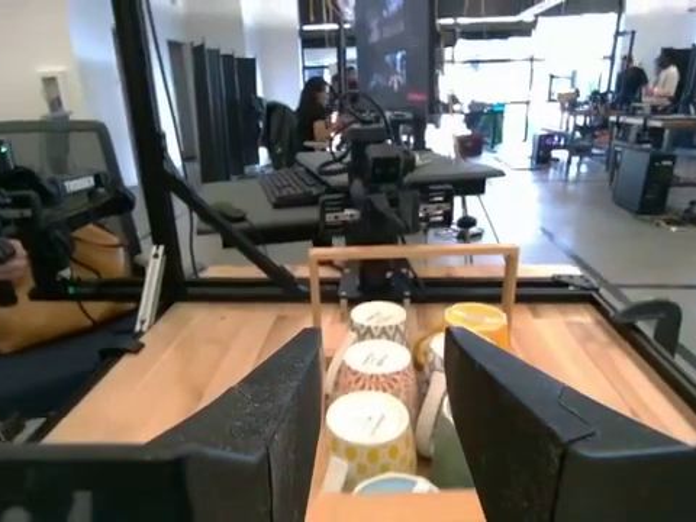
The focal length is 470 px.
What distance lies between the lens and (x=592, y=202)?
487.5 centimetres

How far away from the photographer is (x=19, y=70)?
14.621 ft

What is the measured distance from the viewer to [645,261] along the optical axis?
329.9 cm

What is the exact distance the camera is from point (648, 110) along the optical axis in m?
4.642

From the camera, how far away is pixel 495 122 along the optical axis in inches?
208.67

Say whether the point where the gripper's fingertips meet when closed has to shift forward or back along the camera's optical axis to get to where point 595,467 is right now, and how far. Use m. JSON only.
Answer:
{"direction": "back", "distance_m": 0.056}

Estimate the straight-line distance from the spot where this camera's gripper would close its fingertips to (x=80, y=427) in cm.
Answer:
54.6

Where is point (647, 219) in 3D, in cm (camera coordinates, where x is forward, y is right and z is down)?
(428.7, 273.3, -37.7)

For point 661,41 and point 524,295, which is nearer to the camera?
point 524,295

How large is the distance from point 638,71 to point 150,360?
18.306ft

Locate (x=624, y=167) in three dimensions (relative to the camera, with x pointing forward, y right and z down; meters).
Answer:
(4.561, 2.679, -0.906)

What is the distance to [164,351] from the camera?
682 mm

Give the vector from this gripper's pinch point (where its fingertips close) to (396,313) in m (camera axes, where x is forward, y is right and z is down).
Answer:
(0.426, 0.045, 0.041)

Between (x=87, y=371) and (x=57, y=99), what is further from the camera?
(x=57, y=99)

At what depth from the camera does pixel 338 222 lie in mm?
625

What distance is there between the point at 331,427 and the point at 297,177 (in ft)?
3.664

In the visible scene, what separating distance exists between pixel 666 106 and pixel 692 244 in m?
1.682

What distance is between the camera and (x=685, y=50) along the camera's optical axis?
4465 millimetres

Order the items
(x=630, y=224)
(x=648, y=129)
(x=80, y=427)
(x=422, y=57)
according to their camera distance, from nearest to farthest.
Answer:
(x=80, y=427) → (x=422, y=57) → (x=630, y=224) → (x=648, y=129)

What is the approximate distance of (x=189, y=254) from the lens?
2.884 ft

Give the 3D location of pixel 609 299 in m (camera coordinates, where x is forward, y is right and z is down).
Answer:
(0.771, 0.429, 0.063)

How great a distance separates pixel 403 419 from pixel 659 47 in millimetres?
5760

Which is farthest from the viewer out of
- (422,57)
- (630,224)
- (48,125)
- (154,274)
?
(630,224)

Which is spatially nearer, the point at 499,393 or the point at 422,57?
the point at 499,393

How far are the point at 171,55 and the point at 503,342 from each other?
5.171 meters

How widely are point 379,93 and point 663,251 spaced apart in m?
3.159

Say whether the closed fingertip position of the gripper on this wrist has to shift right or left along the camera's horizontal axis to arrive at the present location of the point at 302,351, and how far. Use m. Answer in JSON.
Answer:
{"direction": "left", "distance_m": 0.019}
